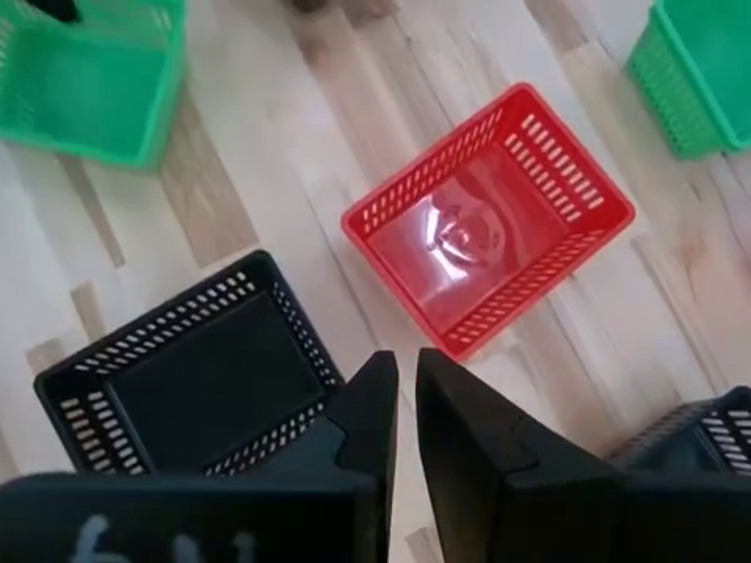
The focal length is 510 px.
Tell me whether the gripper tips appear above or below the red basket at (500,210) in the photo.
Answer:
below
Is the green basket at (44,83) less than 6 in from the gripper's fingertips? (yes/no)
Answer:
no
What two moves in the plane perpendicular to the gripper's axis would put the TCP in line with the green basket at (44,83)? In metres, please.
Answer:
left: 0.24 m, up: 0.06 m
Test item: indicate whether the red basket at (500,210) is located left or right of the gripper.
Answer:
right
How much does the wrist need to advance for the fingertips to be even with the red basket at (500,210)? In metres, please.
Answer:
0.28 m
